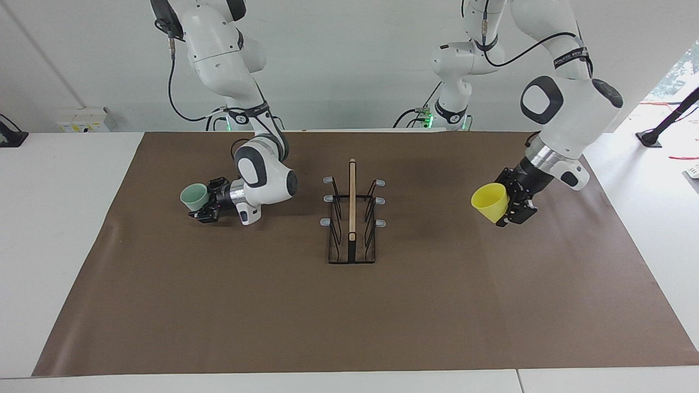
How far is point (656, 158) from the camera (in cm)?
121.3
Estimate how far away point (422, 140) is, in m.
1.228
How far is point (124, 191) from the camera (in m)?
1.070
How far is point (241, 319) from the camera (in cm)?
84.9
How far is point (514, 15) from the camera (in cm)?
75.5
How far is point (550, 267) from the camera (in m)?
0.945
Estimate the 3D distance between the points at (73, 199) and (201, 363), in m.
0.691
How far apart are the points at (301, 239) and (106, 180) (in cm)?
68.3
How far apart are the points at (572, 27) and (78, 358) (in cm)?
134.6
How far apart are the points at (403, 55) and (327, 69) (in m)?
0.393
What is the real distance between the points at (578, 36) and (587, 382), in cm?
78.6
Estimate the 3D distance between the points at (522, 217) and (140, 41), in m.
1.763
